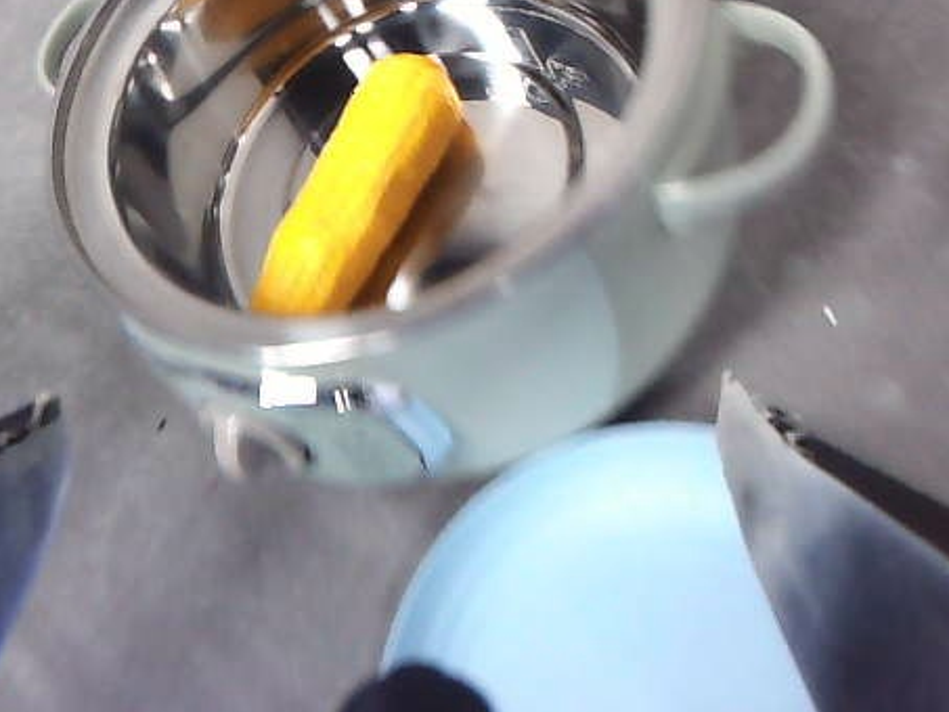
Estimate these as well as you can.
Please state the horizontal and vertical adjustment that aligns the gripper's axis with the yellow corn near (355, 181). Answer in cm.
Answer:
Left 1.7 cm, then down 3.6 cm
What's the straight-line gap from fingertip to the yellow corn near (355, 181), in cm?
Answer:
23.0 cm
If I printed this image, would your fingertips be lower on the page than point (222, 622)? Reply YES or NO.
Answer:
NO
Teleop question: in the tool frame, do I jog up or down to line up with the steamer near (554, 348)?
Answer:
Down
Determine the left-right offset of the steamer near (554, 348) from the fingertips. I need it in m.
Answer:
Right 0.047 m
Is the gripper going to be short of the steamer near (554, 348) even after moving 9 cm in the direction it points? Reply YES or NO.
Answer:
YES
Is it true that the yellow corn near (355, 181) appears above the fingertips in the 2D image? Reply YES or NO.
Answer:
YES
